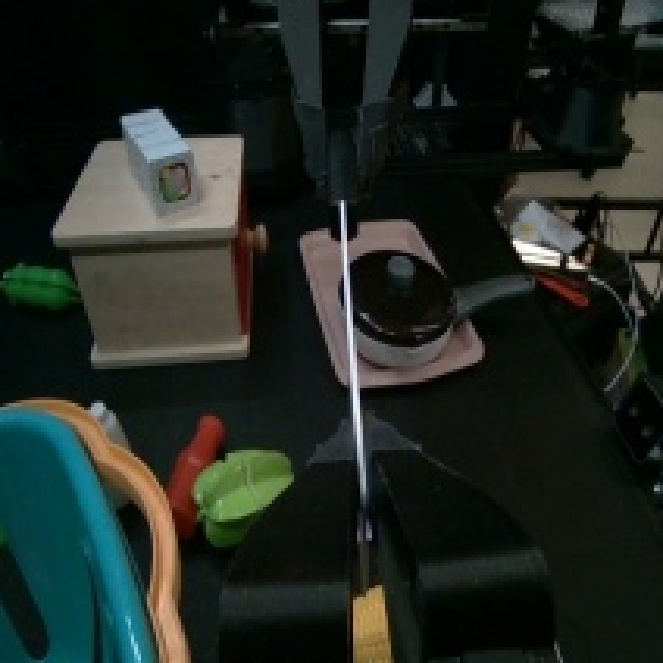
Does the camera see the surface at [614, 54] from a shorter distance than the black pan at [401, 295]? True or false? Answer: False.
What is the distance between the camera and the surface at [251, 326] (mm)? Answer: 494 mm.
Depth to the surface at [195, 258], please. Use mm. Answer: 415 mm.
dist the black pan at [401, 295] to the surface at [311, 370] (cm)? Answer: 9.9 cm.
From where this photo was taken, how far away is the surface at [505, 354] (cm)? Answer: 47.3 cm.
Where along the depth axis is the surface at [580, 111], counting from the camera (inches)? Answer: 27.6 in.
